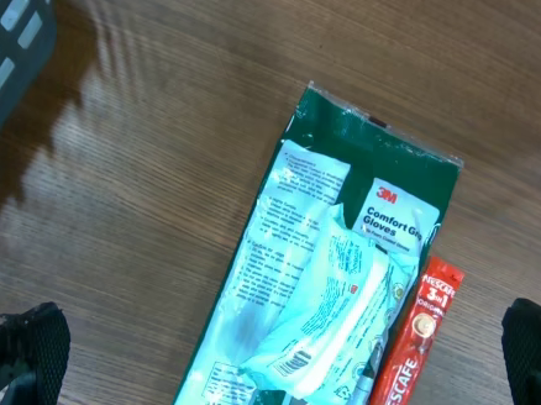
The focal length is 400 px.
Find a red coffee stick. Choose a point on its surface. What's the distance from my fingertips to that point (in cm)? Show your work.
Where the fingertips would meet: pixel (291, 325), depth ≈ 9.5 cm
Red coffee stick: pixel (440, 280), depth ≈ 30.3 cm
Ahead = object depth - fingertip depth = 30.3 - 9.5 = 20.8 cm
Right of the fingertips ≈ 11.1 cm
Down from the fingertips ≈ 4.0 cm
Distance = sqrt(ahead^2 + right^2 + down^2) = sqrt(20.8^2 + 11.1^2 + 4.0^2) = 23.9 cm
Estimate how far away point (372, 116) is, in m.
0.304
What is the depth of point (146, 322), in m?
0.268
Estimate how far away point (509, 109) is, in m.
0.347
